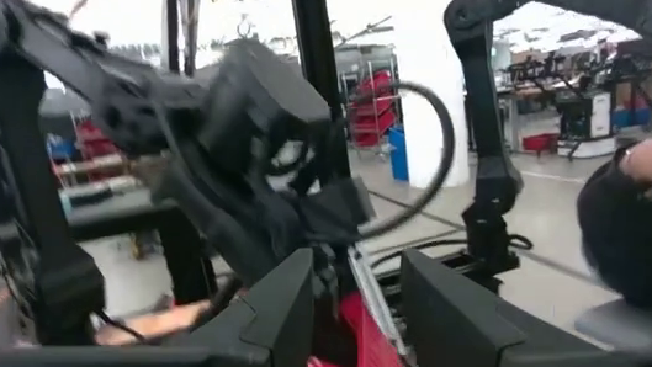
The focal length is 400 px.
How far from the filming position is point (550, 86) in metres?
4.227

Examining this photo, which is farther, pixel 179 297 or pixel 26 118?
pixel 179 297

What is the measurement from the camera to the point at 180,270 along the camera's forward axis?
859mm

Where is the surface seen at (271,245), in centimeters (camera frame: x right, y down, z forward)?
(-3.7, 4.3, 27.3)

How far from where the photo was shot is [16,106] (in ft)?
1.337

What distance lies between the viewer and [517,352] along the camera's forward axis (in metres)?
0.055

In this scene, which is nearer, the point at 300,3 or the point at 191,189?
the point at 191,189

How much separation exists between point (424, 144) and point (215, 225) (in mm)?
3797

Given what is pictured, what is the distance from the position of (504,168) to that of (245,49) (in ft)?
1.793

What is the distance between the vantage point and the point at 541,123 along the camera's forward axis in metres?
4.316

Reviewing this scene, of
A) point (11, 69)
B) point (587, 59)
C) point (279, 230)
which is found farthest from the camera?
point (587, 59)

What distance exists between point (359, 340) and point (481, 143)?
51.8 centimetres

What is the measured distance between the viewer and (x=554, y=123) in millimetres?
4279

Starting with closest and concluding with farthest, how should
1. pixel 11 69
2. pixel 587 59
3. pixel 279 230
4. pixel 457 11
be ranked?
pixel 279 230 < pixel 11 69 < pixel 457 11 < pixel 587 59

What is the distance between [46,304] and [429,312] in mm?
485

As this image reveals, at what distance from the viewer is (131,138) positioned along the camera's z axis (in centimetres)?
27.3

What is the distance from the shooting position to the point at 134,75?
0.980 ft

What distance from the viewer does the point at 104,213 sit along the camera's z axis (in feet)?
2.684

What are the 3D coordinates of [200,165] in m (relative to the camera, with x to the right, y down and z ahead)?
(-0.084, -0.012, 0.266)

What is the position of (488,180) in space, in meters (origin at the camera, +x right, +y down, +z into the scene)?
(0.273, -0.005, 0.672)

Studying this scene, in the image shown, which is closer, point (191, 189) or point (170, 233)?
point (191, 189)

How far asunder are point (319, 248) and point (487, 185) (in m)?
0.481

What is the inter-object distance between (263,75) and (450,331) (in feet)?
0.671
